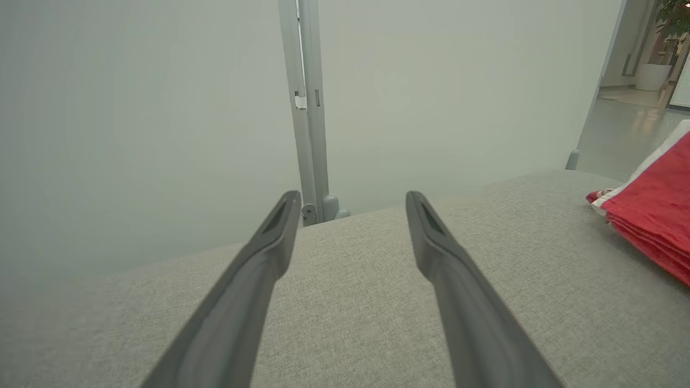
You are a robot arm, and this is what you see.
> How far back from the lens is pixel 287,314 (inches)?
8.5 inches
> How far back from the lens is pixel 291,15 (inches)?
18.8 inches
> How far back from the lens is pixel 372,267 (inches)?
10.4 inches
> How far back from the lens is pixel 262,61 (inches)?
19.2 inches
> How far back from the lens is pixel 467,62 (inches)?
25.6 inches
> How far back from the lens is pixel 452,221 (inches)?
13.2 inches
